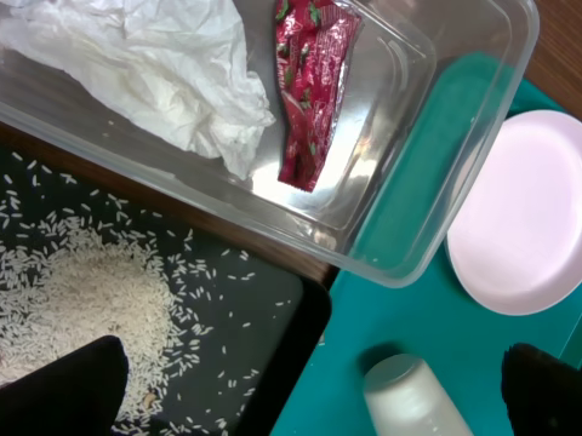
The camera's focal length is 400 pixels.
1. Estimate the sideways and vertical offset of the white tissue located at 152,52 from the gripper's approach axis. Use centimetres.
Left: 9.7cm / up: 5.9cm.
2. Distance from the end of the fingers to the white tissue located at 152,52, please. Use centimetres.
21.2cm.
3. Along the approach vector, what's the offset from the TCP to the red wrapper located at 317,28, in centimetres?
21.3cm.
